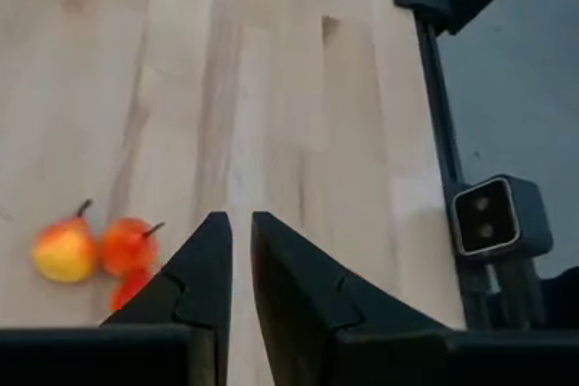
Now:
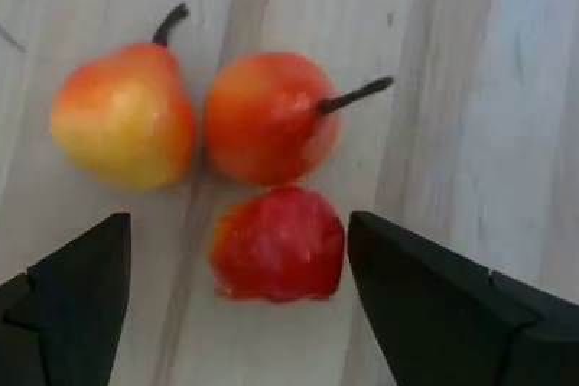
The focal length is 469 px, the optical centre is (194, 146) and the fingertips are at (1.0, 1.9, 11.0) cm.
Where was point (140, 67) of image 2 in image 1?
[72, 225]
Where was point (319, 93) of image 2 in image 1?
[145, 231]
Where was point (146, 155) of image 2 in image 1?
[75, 261]
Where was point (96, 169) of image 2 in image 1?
[52, 272]
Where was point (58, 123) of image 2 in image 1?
[35, 252]
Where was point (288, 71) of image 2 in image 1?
[134, 224]
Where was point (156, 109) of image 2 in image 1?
[79, 241]
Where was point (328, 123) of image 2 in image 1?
[149, 242]
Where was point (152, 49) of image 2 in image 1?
[76, 219]
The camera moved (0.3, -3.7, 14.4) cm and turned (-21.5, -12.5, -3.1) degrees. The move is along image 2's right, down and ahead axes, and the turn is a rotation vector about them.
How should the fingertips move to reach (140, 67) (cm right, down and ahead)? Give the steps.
Match in image 1: (72, 225)
Lens distortion: small
Corrected for the turn = (72, 225) rotated by (21.5, 12.5, 3.1) degrees = (178, 43)
Shift in x = 178 - 140 = 38 px
Pixels from centre = 178 - 194 = -16 px
Depth = (focal length * move right - pixels from centre * move ahead) / shift = (469 * 0.3 - (-16) * 14.4) / 38 = (140.7 - (-230.4)) / 38 = 371.1 / 38 = 9.8 cm
Right of the camera = (x - centre x) * depth / focal length = (140 - 194) * 9.8 / 469 = -1.1 cm
Down from the camera = (y - centre y) * depth / focal length = (67 - 146) * 9.8 / 469 = -1.7 cm
Offset = (right, down, depth) - fingertips = (-1.1, -1.7, 9.8) - (1.0, 1.9, 11.0) = (-2.1, -3.6, -1.2) cm
Between the fingers? no
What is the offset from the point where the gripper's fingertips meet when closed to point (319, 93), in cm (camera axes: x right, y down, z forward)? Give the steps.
Match in image 1: (145, 231)
Lens distortion: small
Corrected for the turn = (145, 231) rotated by (21.5, 12.5, 3.1) degrees = (249, 52)
Shift in x = 249 - 319 = -70 px
Pixels from centre = 249 - 194 = 55 px
Depth = (focal length * move right - pixels from centre * move ahead) / shift = (469 * 0.3 - 55 * 14.4) / (-70) = (140.7 - 792) / (-70) = -651.3 / (-70) = 9.3 cm
Right of the camera = (x - centre x) * depth / focal length = (319 - 194) * 9.3 / 469 = 2.5 cm
Down from the camera = (y - centre y) * depth / focal length = (93 - 146) * 9.3 / 469 = -1.1 cm
Offset = (right, down, depth) - fingertips = (2.5, -1.1, 9.3) - (1.0, 1.9, 11.0) = (1.5, -3.0, -1.7) cm
Between the fingers? no
